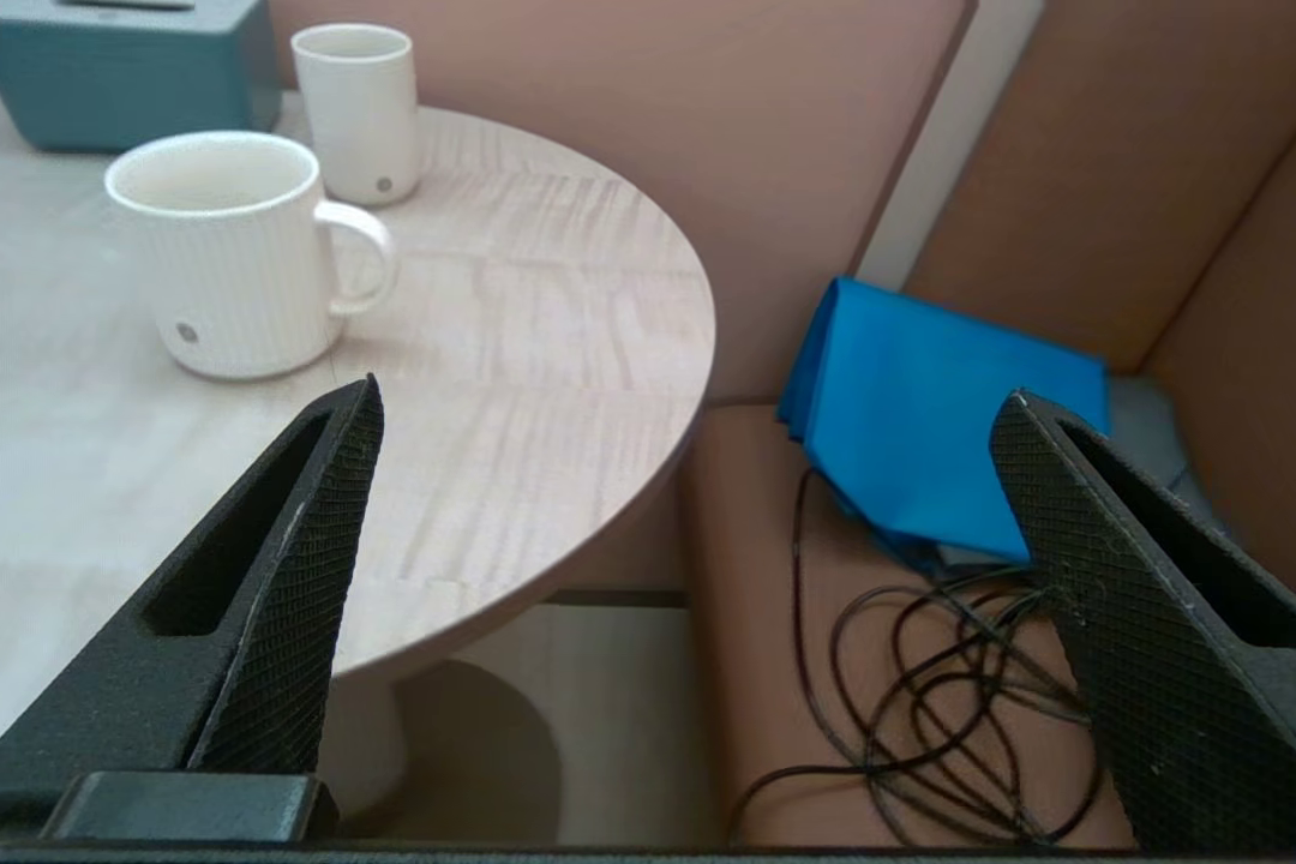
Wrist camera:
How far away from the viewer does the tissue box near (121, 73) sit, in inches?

Maybe 20.3 inches.

